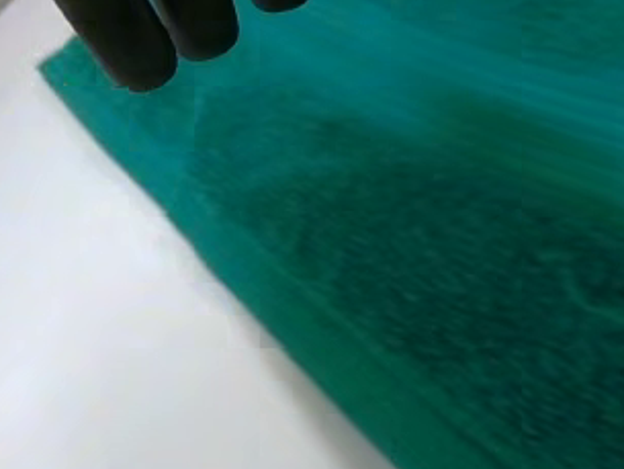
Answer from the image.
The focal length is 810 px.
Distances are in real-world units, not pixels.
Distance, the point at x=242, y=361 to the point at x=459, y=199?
0.075 m

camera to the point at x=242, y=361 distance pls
0.227 m

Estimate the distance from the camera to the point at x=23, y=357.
0.299 m

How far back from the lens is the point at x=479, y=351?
0.181 m

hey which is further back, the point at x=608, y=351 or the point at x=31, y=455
The point at x=31, y=455

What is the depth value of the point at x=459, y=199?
0.208 m

